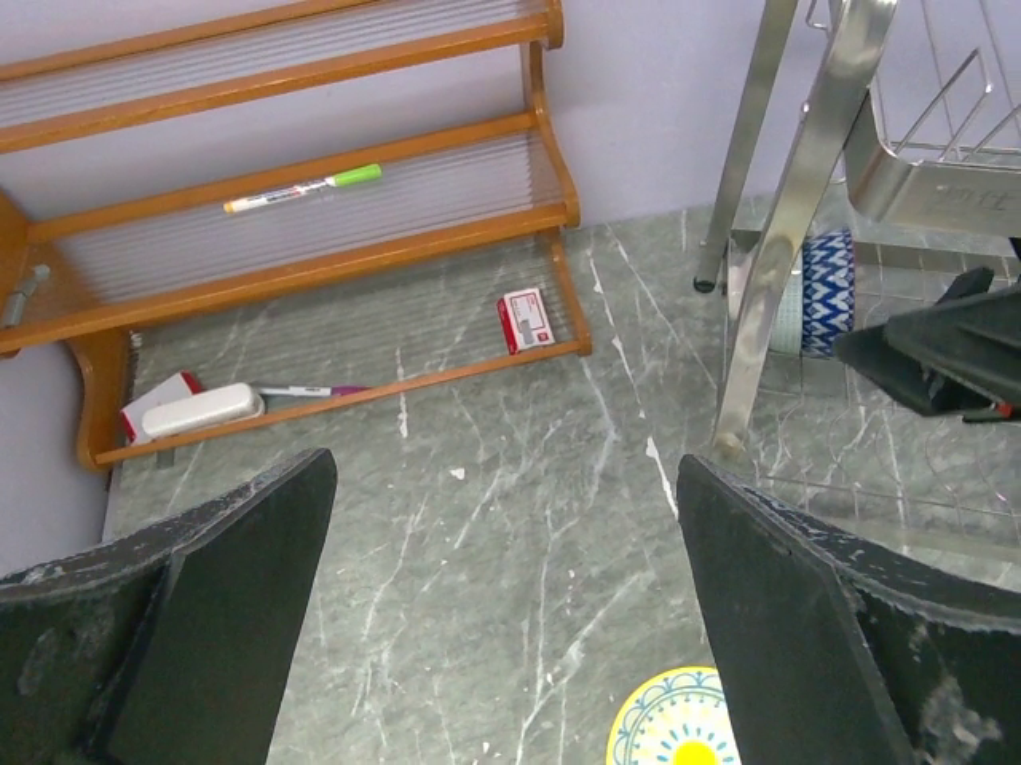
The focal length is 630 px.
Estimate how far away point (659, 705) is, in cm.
43.0
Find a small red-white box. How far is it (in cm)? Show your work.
Position in the image: (522, 311)
Edges: (503, 326), (546, 314)
Size in the image = √((546 − 503)² + (326 − 314)²) = 45 px
Actual size ≈ 4.5 cm
Depth = focal length × actual size ÷ size in the image = 630 × 4.5 ÷ 45 = 63.0 cm
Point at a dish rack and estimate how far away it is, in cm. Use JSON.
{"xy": [916, 88], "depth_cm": 24.7}
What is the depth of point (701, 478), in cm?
13.4
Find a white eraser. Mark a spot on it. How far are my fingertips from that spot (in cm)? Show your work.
Where the fingertips would meet: at (514, 465), depth ≈ 14.9 cm
White eraser: at (232, 402), depth ≈ 58.7 cm
Ahead = object depth − fingertip depth = 58.7 − 14.9 = 43.8 cm
Right of the fingertips ≈ -26.2 cm
Down from the fingertips ≈ -0.4 cm
Total distance = √(ahead² + right² + down²) = √(43.8² + (-26.2)² + (-0.4)²) = 51.0 cm
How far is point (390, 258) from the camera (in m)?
0.510
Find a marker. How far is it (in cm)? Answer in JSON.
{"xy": [362, 174], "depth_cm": 55.7}
